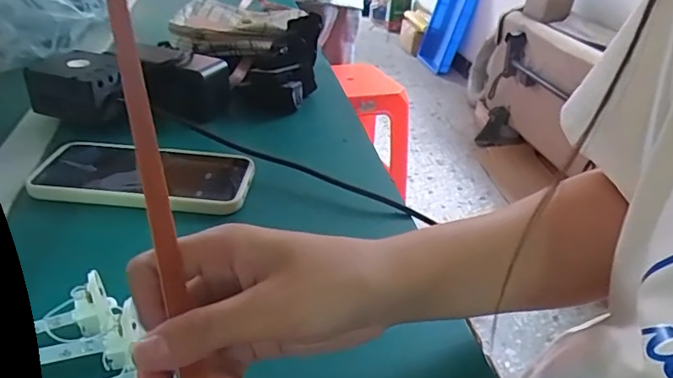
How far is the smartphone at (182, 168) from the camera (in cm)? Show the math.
Opposite edges: (35, 169), (250, 188)
Real span across the view ≈ 17.3 cm
Apparent span = √((250 - 35)² + (188 - 169)²) = 216 px
Focal length ≈ 530 px
Depth = focal length × real span / apparent span = 530 × 17.3 / 216 = 42.4 cm
